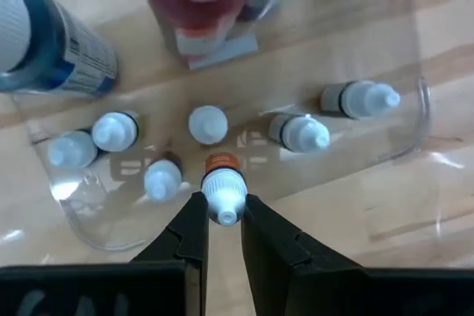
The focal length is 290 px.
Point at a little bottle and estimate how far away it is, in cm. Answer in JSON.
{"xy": [298, 132], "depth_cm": 12.7}
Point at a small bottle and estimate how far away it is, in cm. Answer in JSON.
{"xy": [356, 100], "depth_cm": 13.1}
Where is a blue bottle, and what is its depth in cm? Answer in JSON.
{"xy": [32, 53], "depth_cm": 7.8}
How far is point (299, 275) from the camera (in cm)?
5.8
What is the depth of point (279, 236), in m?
0.073
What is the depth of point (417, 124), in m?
0.172
